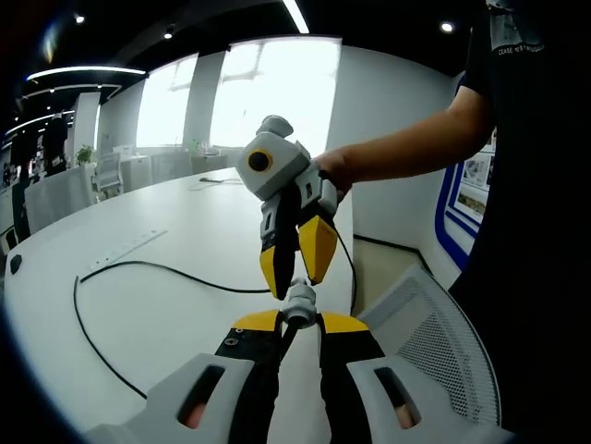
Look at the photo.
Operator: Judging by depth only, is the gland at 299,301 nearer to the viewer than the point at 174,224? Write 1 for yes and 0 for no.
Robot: 1
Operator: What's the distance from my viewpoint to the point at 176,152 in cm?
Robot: 168.1
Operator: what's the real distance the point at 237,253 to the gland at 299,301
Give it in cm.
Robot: 42.7
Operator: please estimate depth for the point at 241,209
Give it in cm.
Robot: 81.3
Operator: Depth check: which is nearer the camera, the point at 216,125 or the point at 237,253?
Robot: point at 237,253
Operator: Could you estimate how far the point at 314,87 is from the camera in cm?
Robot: 210.4
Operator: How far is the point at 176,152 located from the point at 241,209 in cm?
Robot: 153.8
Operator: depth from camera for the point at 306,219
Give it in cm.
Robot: 16.6
